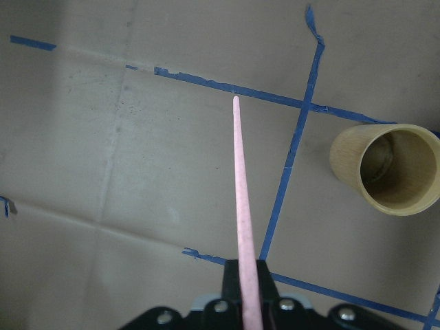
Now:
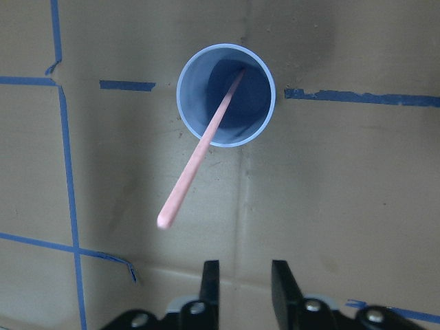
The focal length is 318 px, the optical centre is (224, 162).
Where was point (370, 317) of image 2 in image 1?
on the gripper
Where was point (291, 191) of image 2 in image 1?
[150, 150]
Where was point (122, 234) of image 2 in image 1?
[4, 172]
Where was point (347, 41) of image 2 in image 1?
[201, 39]
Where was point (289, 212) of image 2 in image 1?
[146, 167]
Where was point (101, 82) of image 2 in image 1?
[11, 37]
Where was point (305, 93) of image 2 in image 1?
[169, 72]
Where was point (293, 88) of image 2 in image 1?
[160, 67]
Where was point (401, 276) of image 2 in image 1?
[224, 230]
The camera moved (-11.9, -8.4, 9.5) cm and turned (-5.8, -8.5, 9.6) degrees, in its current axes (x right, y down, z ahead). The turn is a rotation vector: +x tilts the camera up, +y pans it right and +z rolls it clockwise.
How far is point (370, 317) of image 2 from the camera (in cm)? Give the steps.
Same point in image 1: it moves with the camera, so can't triangulate
Depth by eye: about 10.3 cm
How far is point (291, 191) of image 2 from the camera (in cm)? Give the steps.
Same point in image 1: (150, 150)
Lens distortion: small
Corrected for the turn = (150, 150) rotated by (5.8, 8.5, -9.6) degrees = (194, 127)
Parallax in x = 194 - 291 = -97 px
Pixels from centre = 194 - 224 = -30 px
Depth = (focal length * move right - pixels from centre * move ahead) / parallax = (318 * (-11.9) - (-30) * 9.5) / (-97) = (-3784.2 - (-285)) / (-97) = -3499.2 / (-97) = 36.1 cm
